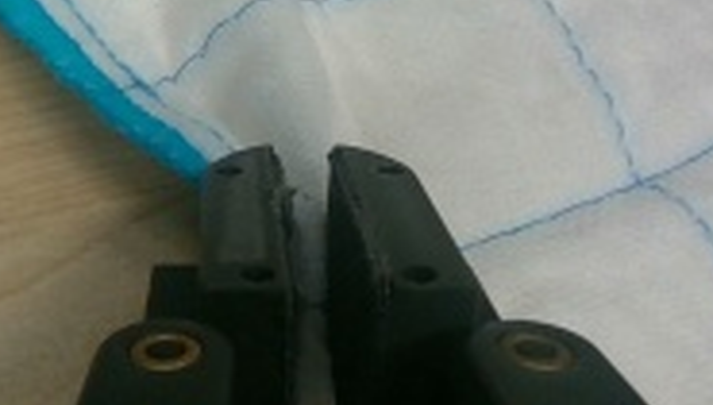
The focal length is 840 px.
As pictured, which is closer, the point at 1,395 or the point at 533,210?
the point at 1,395

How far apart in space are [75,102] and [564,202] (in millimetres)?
70

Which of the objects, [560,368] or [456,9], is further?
[456,9]

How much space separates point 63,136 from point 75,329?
2.9cm

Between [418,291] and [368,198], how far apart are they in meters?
0.017

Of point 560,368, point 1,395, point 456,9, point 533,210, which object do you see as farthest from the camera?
point 456,9

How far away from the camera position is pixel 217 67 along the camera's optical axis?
0.374 feet

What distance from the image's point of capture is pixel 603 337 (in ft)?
0.360

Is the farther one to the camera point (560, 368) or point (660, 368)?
point (660, 368)

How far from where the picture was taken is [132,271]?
11.0 centimetres

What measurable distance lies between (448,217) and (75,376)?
5.2 cm

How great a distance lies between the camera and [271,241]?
8.3cm

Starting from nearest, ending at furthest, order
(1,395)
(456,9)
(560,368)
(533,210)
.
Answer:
(560,368) < (1,395) < (533,210) < (456,9)

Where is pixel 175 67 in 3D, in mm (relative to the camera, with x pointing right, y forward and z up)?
(-25, 113, 19)

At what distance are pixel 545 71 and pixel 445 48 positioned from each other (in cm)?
1.7

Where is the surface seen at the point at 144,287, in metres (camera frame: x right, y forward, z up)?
(-0.028, 0.109, -0.011)

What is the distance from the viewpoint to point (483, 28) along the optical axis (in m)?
0.140

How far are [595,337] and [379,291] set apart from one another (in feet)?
0.139

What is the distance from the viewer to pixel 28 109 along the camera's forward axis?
117 mm

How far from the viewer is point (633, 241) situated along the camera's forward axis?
12.2 centimetres

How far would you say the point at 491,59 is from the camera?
136 millimetres

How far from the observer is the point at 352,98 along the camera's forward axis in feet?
0.390

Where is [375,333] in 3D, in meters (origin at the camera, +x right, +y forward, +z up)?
(0.001, 0.078, -0.012)
